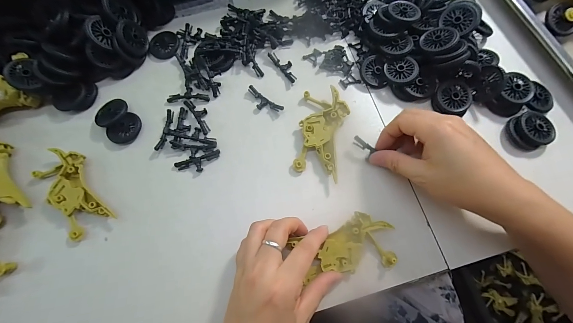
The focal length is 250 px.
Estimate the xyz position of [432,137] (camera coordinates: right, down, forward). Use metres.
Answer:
(0.121, -0.020, 0.211)

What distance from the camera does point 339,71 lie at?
304 millimetres

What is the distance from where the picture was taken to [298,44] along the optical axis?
12.51 inches

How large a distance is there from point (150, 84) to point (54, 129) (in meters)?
0.119

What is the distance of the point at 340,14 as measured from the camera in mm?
314

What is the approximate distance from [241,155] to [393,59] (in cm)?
20.4

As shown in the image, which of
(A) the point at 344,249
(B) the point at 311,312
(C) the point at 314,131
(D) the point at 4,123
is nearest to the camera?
(B) the point at 311,312

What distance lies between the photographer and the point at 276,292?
17.9 centimetres

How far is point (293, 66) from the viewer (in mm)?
308

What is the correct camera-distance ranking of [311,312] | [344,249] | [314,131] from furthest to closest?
[314,131] → [344,249] → [311,312]

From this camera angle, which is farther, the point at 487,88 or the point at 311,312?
the point at 487,88

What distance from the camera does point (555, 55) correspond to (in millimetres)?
285

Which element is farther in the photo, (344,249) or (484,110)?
(484,110)

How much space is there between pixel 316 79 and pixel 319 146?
92 millimetres

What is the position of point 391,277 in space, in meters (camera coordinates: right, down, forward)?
(0.099, 0.109, 0.238)

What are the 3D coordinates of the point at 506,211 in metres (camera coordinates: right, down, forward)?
(0.168, 0.038, 0.194)

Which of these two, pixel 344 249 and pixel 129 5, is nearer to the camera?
pixel 344 249

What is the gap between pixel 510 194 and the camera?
189mm

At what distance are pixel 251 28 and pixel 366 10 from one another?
0.140 m

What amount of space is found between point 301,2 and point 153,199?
1.001 ft

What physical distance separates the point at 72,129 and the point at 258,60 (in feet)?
0.753

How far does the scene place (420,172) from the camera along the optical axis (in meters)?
0.225

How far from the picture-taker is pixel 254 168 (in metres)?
0.273
